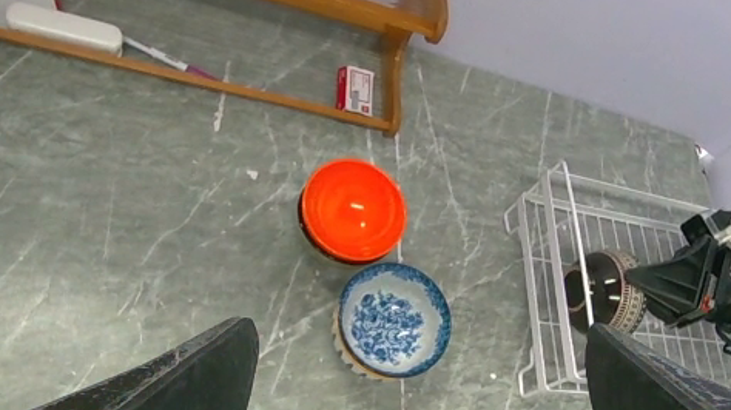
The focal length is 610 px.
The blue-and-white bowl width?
My estimate is 0.116 m.

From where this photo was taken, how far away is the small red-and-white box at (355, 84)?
I'd say 0.772 m.

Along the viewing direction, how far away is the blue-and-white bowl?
Close to 0.653 m.

